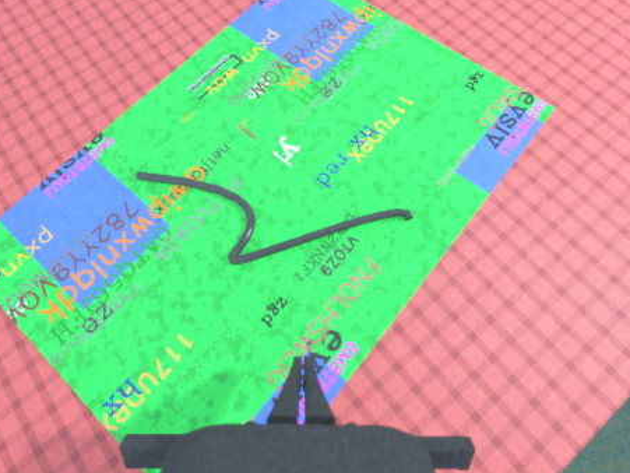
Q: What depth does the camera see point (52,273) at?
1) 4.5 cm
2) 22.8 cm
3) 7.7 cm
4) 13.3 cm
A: 2
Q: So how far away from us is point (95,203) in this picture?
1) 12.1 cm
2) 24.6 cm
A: 2
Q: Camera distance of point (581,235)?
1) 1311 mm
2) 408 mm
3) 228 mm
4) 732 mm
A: 3
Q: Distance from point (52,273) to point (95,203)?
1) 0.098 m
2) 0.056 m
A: 2
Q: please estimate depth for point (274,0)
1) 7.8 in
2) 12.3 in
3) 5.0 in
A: 2
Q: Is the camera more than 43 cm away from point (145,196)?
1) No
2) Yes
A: 1
